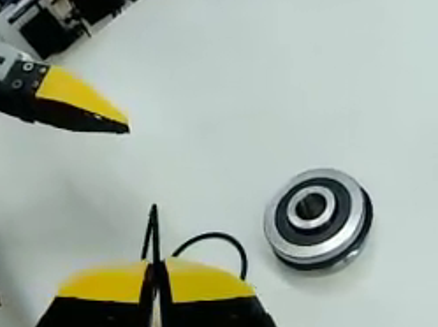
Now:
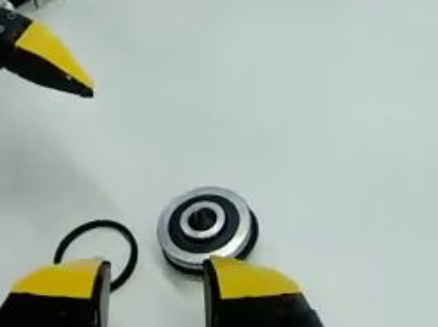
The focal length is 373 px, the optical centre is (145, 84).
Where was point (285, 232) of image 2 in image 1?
[398, 209]
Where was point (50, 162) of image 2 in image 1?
[137, 184]
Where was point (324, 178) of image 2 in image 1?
[423, 135]
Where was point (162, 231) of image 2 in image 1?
[269, 228]
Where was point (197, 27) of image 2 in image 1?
[255, 15]
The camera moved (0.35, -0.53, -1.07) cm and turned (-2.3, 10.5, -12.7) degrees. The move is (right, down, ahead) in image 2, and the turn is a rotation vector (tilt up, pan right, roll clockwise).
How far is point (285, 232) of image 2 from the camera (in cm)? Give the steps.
Match in image 1: (398, 209)
Lens distortion: too large to triangulate
Depth by eye: about 15.4 cm
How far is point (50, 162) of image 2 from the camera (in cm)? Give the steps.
Match in image 1: (137, 184)
Lens distortion: too large to triangulate
Depth by eye: about 24.4 cm
